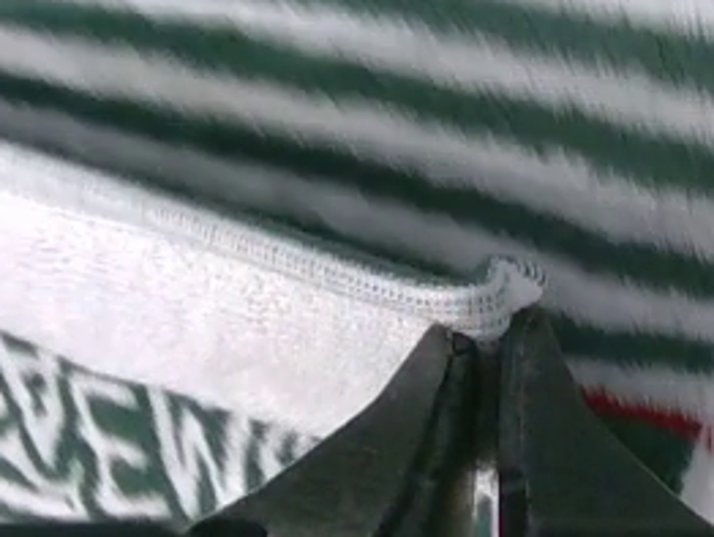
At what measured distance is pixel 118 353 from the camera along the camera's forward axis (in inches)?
9.88

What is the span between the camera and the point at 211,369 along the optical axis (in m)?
0.23

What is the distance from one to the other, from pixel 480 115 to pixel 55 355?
0.14 m

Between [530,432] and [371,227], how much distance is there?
4.37 inches

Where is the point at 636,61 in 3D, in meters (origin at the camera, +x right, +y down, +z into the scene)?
(0.044, -0.033, 0.164)

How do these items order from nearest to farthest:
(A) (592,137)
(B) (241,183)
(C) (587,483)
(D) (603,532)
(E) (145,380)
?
1. (D) (603,532)
2. (C) (587,483)
3. (A) (592,137)
4. (B) (241,183)
5. (E) (145,380)

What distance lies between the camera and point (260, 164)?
0.22 metres

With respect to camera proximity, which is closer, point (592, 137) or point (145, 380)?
point (592, 137)

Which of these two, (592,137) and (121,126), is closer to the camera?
(592,137)

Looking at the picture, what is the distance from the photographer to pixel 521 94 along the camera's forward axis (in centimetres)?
17.8

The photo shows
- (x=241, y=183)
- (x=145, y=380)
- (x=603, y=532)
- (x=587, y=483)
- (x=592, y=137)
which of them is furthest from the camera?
(x=145, y=380)

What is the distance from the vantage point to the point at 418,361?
4.83 inches

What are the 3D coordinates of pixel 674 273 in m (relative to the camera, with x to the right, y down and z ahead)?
(0.053, 0.001, 0.173)

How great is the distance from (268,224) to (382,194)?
0.02m

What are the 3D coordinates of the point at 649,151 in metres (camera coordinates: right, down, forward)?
(0.047, -0.019, 0.168)

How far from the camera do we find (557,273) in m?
0.19

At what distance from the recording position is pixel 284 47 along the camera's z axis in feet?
0.66

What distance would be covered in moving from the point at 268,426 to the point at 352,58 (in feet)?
0.28

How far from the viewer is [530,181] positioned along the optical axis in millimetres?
182

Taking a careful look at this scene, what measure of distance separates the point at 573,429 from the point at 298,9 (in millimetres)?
121

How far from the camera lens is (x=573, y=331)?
0.617 feet

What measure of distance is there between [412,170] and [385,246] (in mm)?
18

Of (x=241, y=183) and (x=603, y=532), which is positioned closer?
(x=603, y=532)
